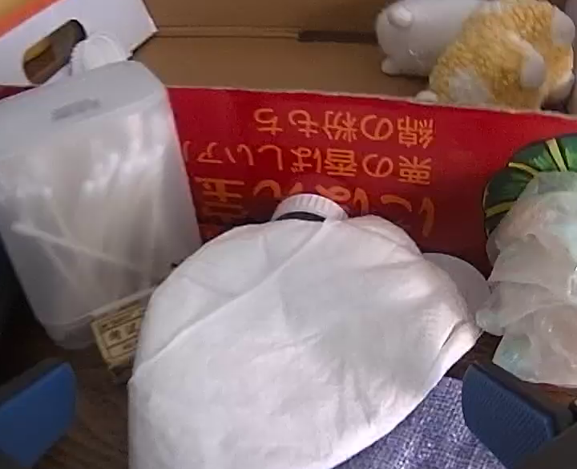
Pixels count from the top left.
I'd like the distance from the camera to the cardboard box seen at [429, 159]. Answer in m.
Approx. 0.187 metres.

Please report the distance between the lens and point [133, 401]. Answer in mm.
Approx. 152 millimetres.

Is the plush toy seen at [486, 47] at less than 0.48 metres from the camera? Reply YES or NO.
YES.

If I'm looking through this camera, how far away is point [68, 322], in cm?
Approx. 19.3 centimetres.

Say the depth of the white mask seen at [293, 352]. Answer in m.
Approx. 0.162 metres.

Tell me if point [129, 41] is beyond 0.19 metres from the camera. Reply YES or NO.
YES.

